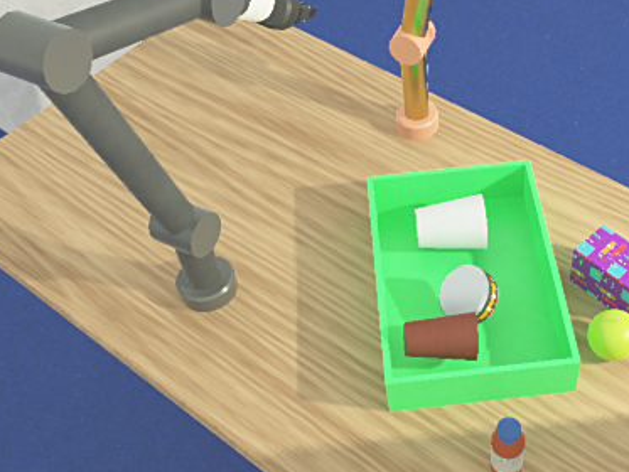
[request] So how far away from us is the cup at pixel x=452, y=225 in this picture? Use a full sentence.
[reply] The cup at pixel x=452, y=225 appears at a camera distance of 133cm.
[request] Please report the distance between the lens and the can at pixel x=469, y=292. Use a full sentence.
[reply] The camera's distance to the can at pixel x=469, y=292 comes out to 125cm.
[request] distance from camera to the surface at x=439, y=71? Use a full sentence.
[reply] The surface at x=439, y=71 is at a depth of 278cm.
